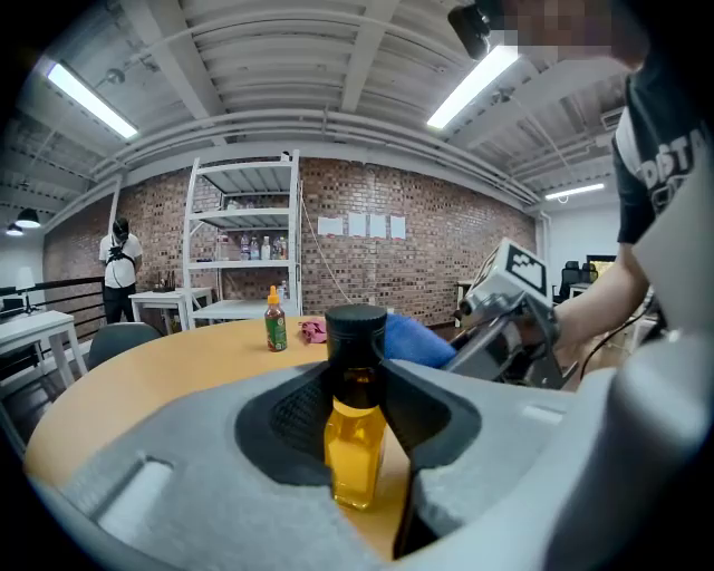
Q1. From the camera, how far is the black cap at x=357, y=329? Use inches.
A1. 3.1 in.

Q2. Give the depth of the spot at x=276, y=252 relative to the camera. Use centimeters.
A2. About 142.5 cm.

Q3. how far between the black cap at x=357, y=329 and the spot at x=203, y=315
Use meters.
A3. Around 1.695 m.

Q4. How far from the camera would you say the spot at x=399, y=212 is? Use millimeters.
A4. That's 2171 mm.

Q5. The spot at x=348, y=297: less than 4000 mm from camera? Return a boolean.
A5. true

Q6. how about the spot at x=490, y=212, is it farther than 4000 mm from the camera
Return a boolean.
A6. false

